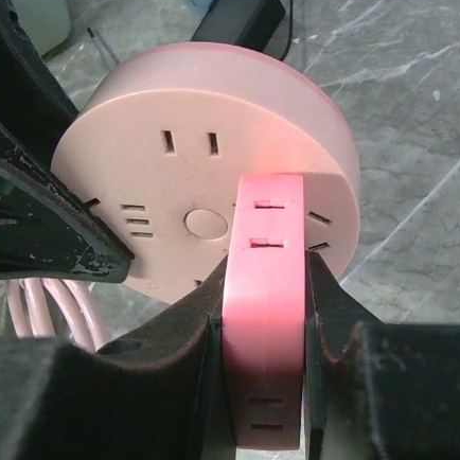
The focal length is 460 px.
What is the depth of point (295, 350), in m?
0.094
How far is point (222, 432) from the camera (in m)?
0.103
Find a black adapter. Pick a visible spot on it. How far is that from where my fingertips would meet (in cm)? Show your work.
Where the fingertips would meet: at (277, 261), depth ≈ 14.9 cm
Black adapter: at (245, 15), depth ≈ 26.7 cm
Forward = object depth - fingertip depth = 26.7 - 14.9 = 11.8 cm
Right of the fingertips ≈ -2.3 cm
Down from the fingertips ≈ -12.8 cm
Total distance = √(forward² + right² + down²) = √(11.8² + (-2.3)² + (-12.8)²) = 17.6 cm
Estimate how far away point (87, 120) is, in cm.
12.7
